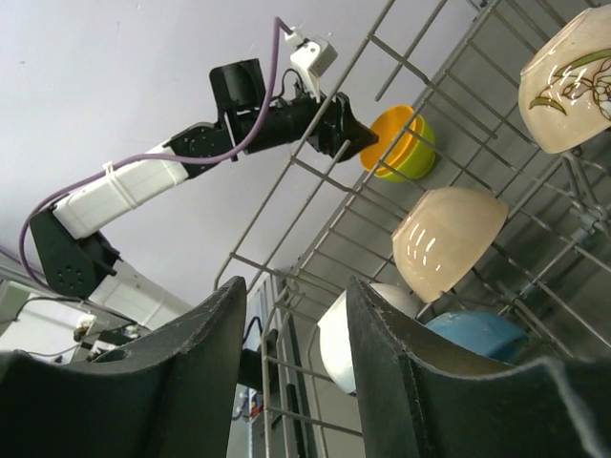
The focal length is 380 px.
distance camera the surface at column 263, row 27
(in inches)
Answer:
Maybe 27.7 inches.
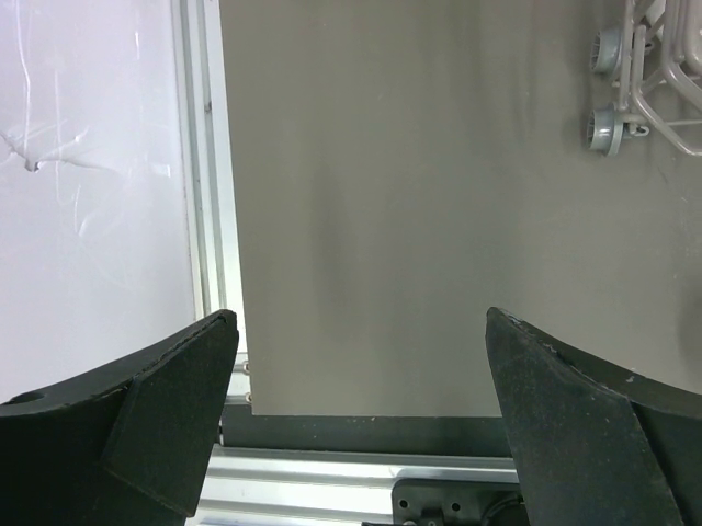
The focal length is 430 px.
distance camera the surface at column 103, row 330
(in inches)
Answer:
Maybe 13.6 inches.
